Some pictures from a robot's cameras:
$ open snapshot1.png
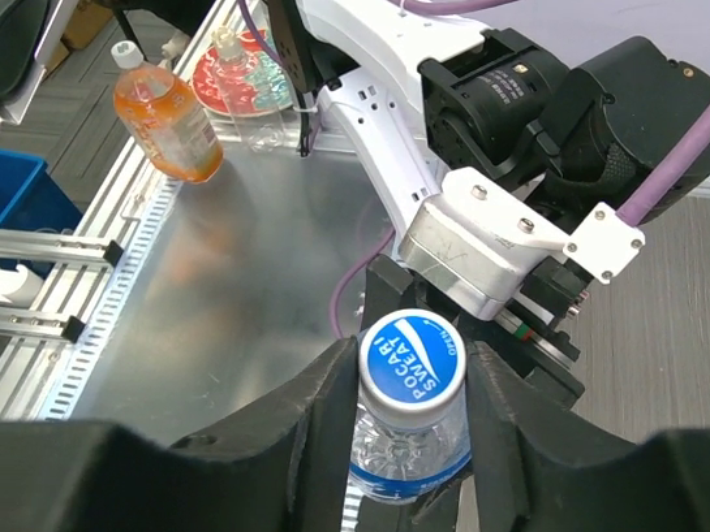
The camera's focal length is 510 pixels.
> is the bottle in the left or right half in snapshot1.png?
left
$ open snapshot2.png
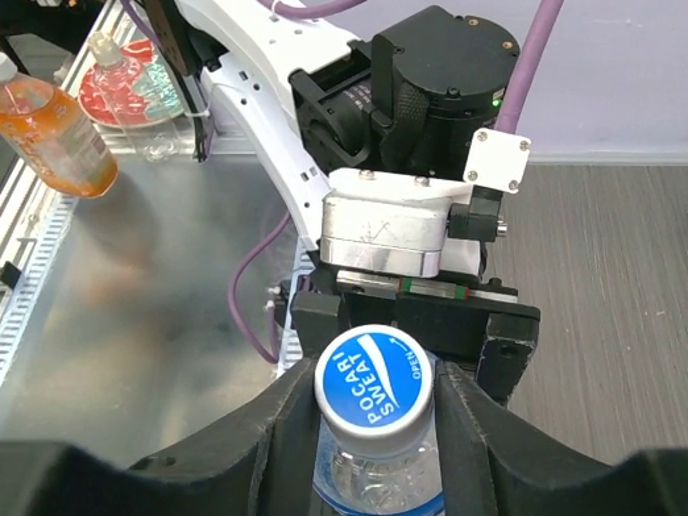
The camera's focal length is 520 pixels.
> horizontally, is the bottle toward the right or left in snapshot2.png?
left
